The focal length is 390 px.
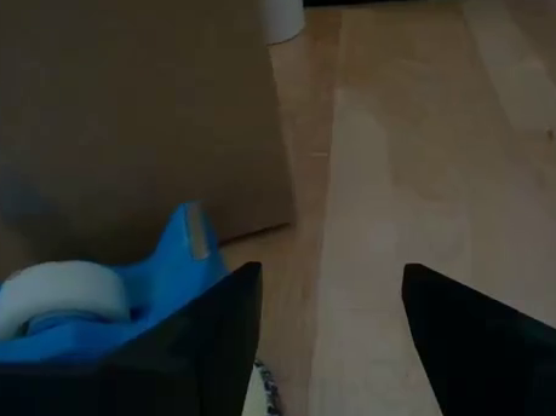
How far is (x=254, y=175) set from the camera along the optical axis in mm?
210

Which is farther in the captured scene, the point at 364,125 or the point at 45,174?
the point at 364,125

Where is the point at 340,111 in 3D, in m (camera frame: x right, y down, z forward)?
(0.052, -0.079, 0.320)

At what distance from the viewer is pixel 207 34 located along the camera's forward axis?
0.16 meters

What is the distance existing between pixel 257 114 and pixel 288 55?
24.1 centimetres

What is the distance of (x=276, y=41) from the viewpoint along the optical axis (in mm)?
418

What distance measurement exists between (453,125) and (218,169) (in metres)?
0.19

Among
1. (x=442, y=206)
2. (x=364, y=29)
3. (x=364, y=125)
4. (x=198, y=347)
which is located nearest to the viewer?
(x=198, y=347)

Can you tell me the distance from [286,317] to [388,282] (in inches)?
2.25

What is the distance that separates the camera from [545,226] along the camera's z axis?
215 mm

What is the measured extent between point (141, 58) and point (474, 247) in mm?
191

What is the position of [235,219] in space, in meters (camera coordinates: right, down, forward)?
(-0.024, 0.007, 0.226)

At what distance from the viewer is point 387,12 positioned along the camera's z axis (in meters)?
0.43

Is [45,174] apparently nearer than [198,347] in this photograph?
No

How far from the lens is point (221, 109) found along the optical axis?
17.9cm

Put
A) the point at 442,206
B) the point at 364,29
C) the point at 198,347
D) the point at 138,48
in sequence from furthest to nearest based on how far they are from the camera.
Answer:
the point at 364,29
the point at 442,206
the point at 138,48
the point at 198,347

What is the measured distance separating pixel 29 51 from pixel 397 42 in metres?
0.34

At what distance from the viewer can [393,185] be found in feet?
0.83

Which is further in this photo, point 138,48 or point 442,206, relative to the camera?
point 442,206

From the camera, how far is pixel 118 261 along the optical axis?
8.55 inches

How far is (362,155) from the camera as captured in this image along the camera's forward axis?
0.28m

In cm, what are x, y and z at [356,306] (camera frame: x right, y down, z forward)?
(4.1, 5.1, 20.0)

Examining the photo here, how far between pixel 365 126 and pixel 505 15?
0.769 feet
